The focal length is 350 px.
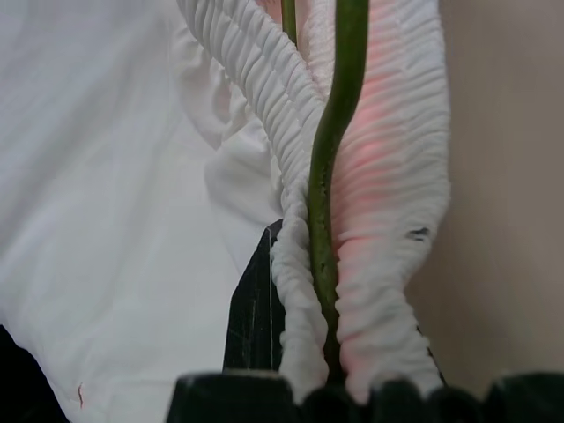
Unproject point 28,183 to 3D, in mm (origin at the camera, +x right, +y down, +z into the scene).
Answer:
(-149, -16, 205)

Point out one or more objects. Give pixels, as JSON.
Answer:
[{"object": "gathered waistband", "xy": [389, 177]}]

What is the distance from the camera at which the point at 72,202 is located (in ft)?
0.661

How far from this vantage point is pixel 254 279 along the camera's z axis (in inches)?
3.00

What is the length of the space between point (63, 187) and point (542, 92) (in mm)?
269

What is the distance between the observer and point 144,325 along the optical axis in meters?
0.175

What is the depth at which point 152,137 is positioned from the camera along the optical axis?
19.7 cm

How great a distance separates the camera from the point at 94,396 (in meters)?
0.165

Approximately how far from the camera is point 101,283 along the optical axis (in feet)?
0.613

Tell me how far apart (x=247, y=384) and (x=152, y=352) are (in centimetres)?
14.2

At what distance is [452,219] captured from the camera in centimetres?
17.0

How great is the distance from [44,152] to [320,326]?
0.205 m

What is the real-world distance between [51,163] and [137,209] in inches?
2.62

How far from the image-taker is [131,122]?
206mm

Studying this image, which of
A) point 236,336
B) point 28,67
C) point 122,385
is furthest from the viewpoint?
point 28,67

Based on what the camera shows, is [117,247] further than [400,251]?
Yes

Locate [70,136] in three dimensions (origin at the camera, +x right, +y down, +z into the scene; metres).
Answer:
(-0.126, -0.045, 0.209)

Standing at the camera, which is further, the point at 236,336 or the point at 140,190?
the point at 140,190
